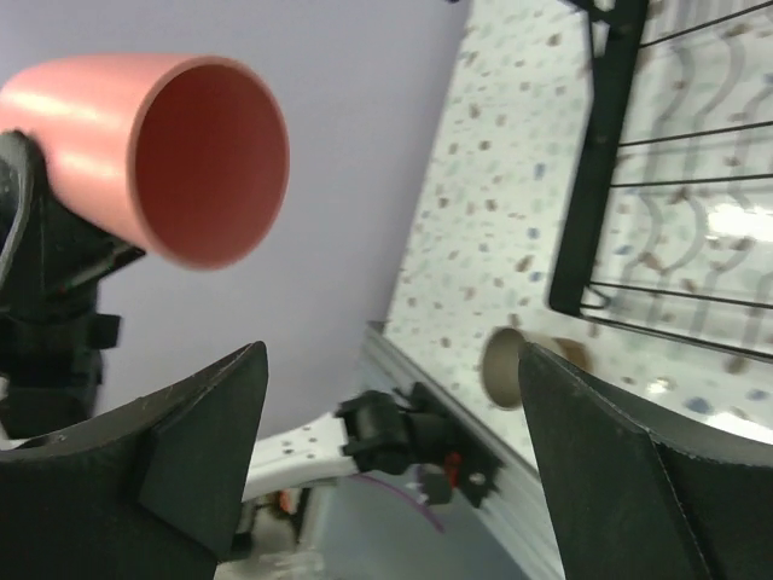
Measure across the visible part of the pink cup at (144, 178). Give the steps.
Physical size: about 6.5 cm
Edges: (144, 54), (144, 248)
Apparent size = 248 - 54 = 194 px
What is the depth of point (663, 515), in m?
0.07
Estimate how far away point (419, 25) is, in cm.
72.9
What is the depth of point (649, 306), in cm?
40.9
